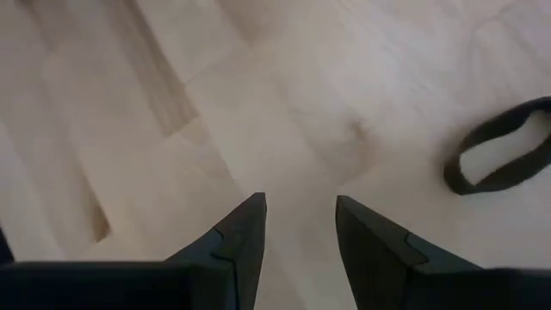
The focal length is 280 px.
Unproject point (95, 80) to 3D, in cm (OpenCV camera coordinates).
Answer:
(-12.2, -5.2, 18.7)

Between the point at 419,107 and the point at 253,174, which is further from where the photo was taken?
the point at 253,174

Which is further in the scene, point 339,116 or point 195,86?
point 195,86

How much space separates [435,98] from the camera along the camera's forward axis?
13.5cm

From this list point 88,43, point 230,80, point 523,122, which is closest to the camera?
point 523,122

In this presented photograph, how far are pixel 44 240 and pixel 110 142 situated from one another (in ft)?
0.31

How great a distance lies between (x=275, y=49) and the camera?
0.508 ft

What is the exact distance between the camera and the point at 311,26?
15.0 cm

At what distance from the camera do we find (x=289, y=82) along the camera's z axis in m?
0.15

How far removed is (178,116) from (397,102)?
0.12m

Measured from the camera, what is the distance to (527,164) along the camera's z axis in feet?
0.39

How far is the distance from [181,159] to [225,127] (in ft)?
0.12

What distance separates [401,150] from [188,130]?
12.1 cm

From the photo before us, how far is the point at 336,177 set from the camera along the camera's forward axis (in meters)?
0.15

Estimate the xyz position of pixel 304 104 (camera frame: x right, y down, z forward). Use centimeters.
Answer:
(1.5, -2.9, 15.1)

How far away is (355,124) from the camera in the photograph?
5.71 inches

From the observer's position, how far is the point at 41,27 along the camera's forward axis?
19.8 cm

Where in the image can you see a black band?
(499, 155)
